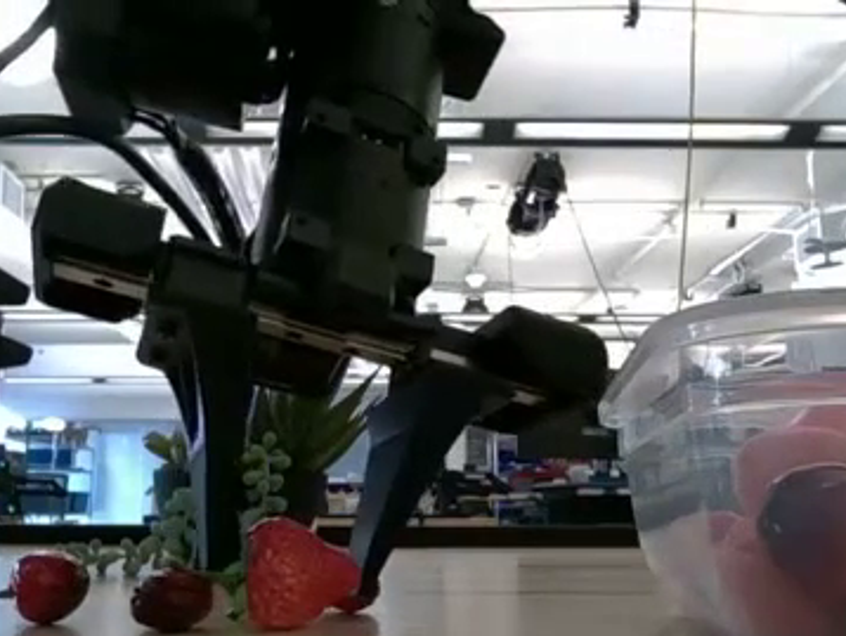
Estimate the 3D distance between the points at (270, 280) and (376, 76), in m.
0.080
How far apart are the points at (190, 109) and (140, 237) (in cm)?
9.1
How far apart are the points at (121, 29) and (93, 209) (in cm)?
8.6
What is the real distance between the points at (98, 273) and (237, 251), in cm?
4.4
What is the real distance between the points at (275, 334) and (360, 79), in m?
0.097
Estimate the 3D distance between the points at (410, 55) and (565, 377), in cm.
12.1
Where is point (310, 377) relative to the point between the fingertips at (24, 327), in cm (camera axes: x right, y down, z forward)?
16.8, 3.5, -10.9
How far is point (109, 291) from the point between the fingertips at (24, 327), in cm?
20.3
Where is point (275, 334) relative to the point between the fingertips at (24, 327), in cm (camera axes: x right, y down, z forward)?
15.5, 1.9, -13.0
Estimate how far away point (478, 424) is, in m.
0.301
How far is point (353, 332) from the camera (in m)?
0.255
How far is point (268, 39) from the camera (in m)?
0.264
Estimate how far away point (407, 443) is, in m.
0.236
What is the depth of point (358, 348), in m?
0.261
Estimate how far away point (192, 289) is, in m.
0.210
